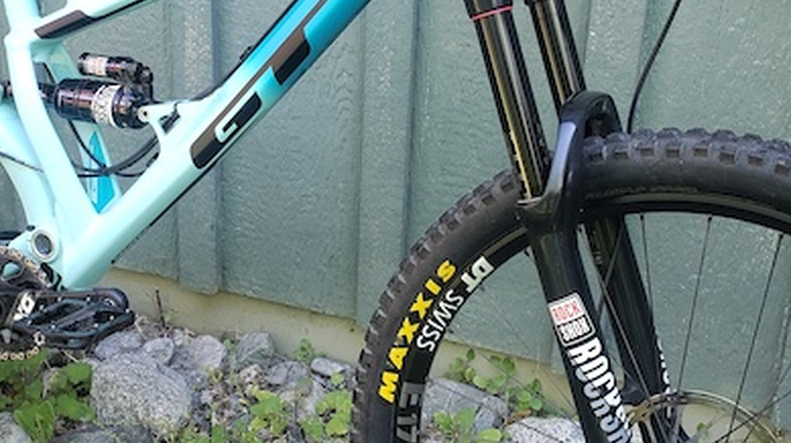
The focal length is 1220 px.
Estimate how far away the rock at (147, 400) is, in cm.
177.5
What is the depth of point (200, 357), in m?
1.866
